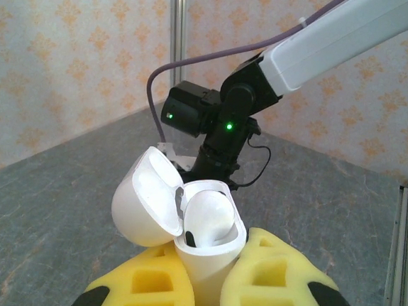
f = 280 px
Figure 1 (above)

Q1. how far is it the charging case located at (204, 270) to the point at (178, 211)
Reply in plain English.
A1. Approximately 1.8 cm.

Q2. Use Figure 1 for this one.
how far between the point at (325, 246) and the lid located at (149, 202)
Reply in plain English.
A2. I'd say 47.0 cm.

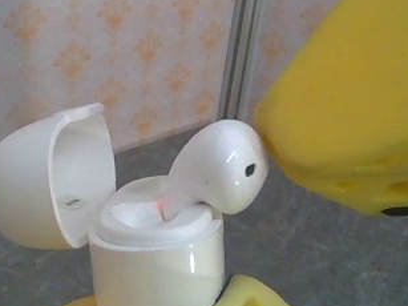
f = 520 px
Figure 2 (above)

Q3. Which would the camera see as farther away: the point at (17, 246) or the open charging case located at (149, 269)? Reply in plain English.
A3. The more distant is the point at (17, 246).

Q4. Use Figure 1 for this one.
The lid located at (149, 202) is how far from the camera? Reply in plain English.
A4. Roughly 7.5 cm.

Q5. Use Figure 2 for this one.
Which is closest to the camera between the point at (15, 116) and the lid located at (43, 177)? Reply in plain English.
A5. The lid located at (43, 177) is in front.

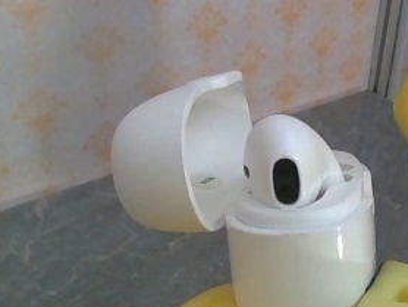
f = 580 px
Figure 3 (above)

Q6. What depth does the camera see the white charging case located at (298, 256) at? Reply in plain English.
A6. The depth is 7.3 cm.

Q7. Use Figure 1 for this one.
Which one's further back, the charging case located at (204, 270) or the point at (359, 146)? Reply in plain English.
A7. The point at (359, 146), it's more distant.

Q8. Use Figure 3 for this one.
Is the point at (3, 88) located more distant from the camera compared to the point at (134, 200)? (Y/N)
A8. Y.

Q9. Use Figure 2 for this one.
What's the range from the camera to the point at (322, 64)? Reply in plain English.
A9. 8.4 cm from the camera.

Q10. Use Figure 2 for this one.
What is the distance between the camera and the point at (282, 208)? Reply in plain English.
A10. That's 75.1 cm.

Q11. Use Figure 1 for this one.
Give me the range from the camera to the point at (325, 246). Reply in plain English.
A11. Estimated at 46.6 cm.

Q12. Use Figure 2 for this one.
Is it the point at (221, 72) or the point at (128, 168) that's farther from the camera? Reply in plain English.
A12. The point at (221, 72) is further.

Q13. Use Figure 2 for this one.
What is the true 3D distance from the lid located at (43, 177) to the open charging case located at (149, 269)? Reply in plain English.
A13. ~2.0 cm

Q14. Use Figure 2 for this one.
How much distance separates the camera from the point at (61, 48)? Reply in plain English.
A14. The point at (61, 48) sits about 68.5 cm away.

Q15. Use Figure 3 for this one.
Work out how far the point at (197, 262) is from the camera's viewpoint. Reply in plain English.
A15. It's about 59.1 cm away.

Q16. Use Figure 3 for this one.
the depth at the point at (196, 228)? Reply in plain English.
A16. Somewhere near 8.1 cm.

